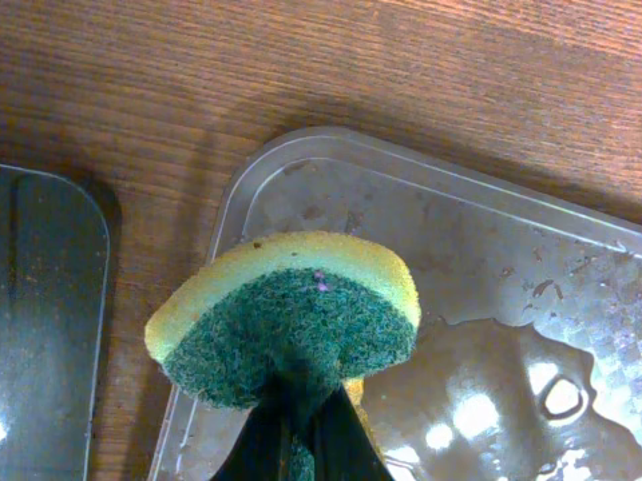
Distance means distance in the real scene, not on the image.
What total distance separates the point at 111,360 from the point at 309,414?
0.597ft

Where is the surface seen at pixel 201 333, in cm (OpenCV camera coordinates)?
(-2.4, 1.8, 8.5)

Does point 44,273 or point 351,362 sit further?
point 44,273

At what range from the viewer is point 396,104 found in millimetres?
207

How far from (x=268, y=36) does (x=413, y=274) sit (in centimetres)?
13.6

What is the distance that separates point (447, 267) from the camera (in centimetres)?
23.2

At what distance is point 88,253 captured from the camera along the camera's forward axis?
203 millimetres

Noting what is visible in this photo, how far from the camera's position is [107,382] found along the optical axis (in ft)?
0.742

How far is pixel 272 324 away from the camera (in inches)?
3.30

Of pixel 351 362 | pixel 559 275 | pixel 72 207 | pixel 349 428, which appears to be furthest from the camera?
pixel 559 275

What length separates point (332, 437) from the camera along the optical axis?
0.065m

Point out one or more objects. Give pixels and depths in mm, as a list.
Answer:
- wet tray [507, 254]: 234 mm
- sponge [285, 314]: 83 mm

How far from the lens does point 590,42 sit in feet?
0.694

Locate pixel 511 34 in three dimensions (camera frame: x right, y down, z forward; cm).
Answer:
(9.0, -9.7, 20.6)

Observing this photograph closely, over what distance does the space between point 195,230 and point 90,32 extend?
9.7 cm

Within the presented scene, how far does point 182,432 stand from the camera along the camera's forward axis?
0.236 meters

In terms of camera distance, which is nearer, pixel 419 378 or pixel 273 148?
pixel 273 148

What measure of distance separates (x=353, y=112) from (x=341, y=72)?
0.019 meters
